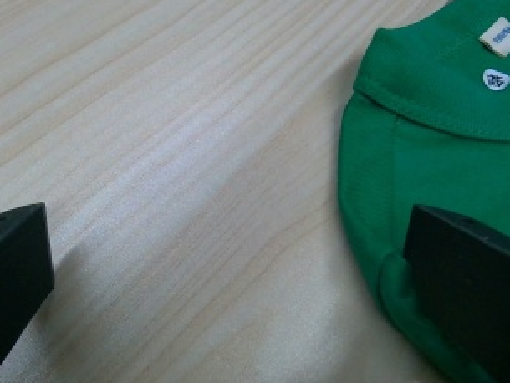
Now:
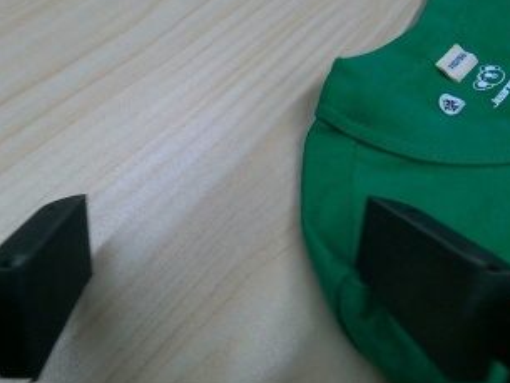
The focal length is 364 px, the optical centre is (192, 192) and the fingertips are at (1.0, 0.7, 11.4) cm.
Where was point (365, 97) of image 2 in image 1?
[407, 70]
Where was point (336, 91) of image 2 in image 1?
[378, 62]
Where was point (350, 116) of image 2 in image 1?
[391, 89]
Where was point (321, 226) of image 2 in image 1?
[359, 202]
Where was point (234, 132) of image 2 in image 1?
[268, 106]
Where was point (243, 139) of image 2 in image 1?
[277, 113]
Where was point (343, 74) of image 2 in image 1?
[385, 45]
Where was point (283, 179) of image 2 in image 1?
[319, 153]
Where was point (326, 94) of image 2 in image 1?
[367, 66]
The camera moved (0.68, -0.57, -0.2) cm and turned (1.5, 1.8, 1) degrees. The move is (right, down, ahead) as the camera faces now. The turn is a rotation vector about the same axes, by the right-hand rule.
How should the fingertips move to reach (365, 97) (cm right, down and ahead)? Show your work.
Same point in image 1: (407, 70)
Lens distortion: small
With the camera's turn undone = (407, 70) rotated by (-1.5, -1.8, -1) degrees = (388, 79)
Disparity in x = 388 − 365 = 23 px
Pixels from centre = 388 − 192 = 196 px
Depth = (focal length × move right − pixels from centre × move ahead) ÷ disparity = (364 × 0.68 − 196 × (-0.2)) ÷ 23 = (247.52 − (-39.2)) ÷ 23 = 286.72 ÷ 23 = 12.5 cm
Right of the camera = (x − centre x) × depth ÷ focal length = (365 − 192) × 12.5 ÷ 364 = 5.9 cm
Down from the camera = (y − centre y) × depth ÷ focal length = (97 − 192) × 12.5 ÷ 364 = -3.3 cm
Offset = (right, down, depth) − fingertips = (5.9, -3.3, 12.5) − (1.0, 0.7, 11.4) = (4.9, -4.0, 1.1) cm
Between the fingers? no
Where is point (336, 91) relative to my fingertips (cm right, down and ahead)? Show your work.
Same point in image 1: (378, 62)
Lens distortion: small
With the camera's turn undone = (378, 62) rotated by (-1.5, -1.8, -1) degrees = (360, 71)
Disparity in x = 360 − 336 = 24 px
Pixels from centre = 360 − 192 = 168 px
Depth = (focal length × move right − pixels from centre × move ahead) ÷ disparity = (364 × 0.68 − 168 × (-0.2)) ÷ 24 = (247.52 − (-33.6)) ÷ 24 = 281.12 ÷ 24 = 11.7 cm
Right of the camera = (x − centre x) × depth ÷ focal length = (336 − 192) × 11.7 ÷ 364 = 4.6 cm
Down from the camera = (y − centre y) × depth ÷ focal length = (91 − 192) × 11.7 ÷ 364 = -3.2 cm
Offset = (right, down, depth) − fingertips = (4.6, -3.2, 11.7) − (1.0, 0.7, 11.4) = (3.6, -3.9, 0.3) cm
Between the fingers? no
